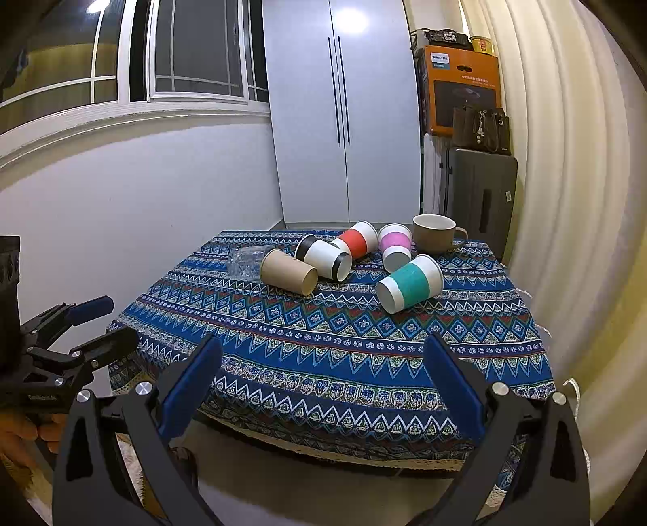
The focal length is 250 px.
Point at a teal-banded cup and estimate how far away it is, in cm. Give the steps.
Location: (409, 283)
Edge pixels: (398, 268), (421, 302)
Apparent size = sqrt((421 - 398)**2 + (302 - 268)**2) = 41 px
Actual size ~ 6.1 cm
Distance from the camera = focal length * actual size / apparent size = 250 * 6.1 / 41 = 37.2 cm
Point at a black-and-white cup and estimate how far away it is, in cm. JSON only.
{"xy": [324, 257], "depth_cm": 43.7}
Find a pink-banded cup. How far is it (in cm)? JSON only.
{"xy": [395, 246], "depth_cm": 44.5}
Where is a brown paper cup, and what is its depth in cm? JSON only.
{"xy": [288, 271], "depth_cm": 41.2}
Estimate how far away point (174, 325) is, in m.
0.378
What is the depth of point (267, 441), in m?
0.331
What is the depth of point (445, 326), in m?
0.324
